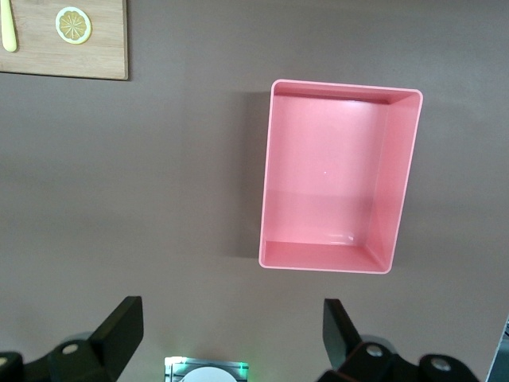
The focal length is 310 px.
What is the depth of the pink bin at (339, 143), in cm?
55.5
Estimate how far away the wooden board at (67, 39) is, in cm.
54.0
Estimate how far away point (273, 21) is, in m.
0.543
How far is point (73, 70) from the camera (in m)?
0.551
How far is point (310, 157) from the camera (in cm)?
60.1
